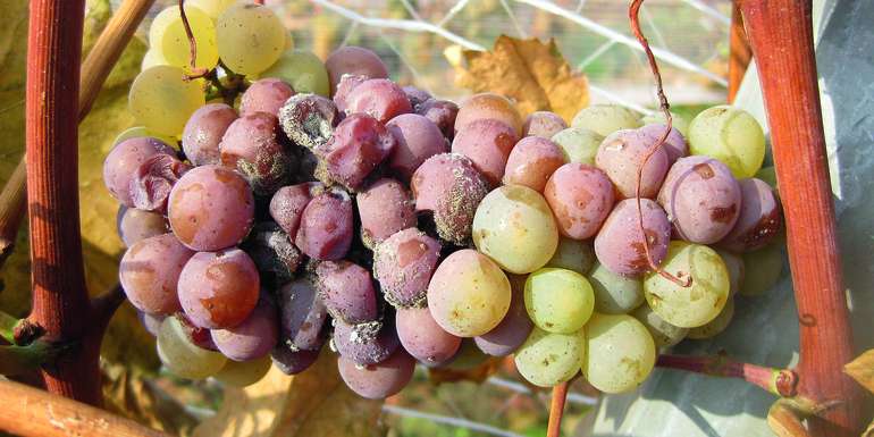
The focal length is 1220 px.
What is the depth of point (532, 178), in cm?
20.8
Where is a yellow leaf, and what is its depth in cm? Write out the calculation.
Location: (527, 76)
Edge pixels: (463, 57), (588, 94)
Apparent size = √((588 - 463)² + (94 - 57)²) = 130 px
Real size ≈ 3.5 cm
Distance from the camera = focal length · real size / apparent size = 1220 · 3.5 / 130 = 32.8 cm
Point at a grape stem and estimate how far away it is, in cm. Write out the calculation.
Location: (736, 370)
Edge pixels: (658, 356), (797, 384)
Apparent size = √((797 - 658)² + (384 - 356)²) = 142 px
Real size ≈ 2.6 cm
Distance from the camera = focal length · real size / apparent size = 1220 · 2.6 / 142 = 22.3 cm
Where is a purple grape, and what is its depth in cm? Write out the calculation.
Location: (700, 199)
Edge pixels: (689, 157), (712, 242)
Apparent size = √((712 - 689)² + (242 - 157)²) = 88 px
Real size ≈ 1.5 cm
Distance from the camera = focal length · real size / apparent size = 1220 · 1.5 / 88 = 20.8 cm
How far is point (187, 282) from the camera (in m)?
0.209
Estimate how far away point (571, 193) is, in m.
0.203
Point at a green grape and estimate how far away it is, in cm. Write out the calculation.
Location: (691, 295)
Edge pixels: (666, 320), (712, 249)
Apparent size = √((712 - 666)² + (320 - 249)²) = 85 px
Real size ≈ 1.4 cm
Distance from the camera = focal length · real size / apparent size = 1220 · 1.4 / 85 = 20.1 cm
